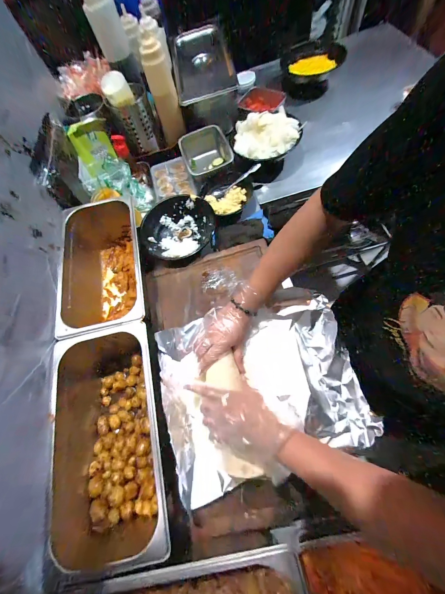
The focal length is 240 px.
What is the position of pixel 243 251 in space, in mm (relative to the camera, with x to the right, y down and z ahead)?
(50, -110, 582)

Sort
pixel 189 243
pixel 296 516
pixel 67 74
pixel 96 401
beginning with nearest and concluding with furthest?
pixel 296 516 < pixel 96 401 < pixel 189 243 < pixel 67 74

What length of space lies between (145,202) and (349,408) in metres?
0.71

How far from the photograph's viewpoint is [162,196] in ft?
2.36

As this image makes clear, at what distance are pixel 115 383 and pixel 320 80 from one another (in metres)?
1.05

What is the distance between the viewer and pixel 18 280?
1.335 feet

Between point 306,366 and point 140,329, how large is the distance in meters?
0.32

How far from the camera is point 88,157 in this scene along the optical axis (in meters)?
0.62

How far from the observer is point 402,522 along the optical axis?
17.80 inches

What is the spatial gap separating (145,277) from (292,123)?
0.59m

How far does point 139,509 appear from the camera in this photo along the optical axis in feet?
1.38

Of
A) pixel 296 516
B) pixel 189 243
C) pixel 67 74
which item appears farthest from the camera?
pixel 67 74

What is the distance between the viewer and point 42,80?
58.9cm

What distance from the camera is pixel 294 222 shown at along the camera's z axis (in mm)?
417

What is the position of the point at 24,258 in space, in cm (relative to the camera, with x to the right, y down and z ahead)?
(-36.7, -7.2, 42.8)

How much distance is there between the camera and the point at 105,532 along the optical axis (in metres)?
0.39

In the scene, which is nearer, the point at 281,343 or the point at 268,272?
the point at 268,272

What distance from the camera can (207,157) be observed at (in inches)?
30.38

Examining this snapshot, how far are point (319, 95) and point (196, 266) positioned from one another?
75.2cm

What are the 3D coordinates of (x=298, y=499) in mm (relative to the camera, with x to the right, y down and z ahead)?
(121, 322, 420)

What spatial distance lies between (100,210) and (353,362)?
63.6 cm

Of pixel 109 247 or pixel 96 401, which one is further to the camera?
pixel 109 247

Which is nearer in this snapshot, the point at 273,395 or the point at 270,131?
the point at 273,395
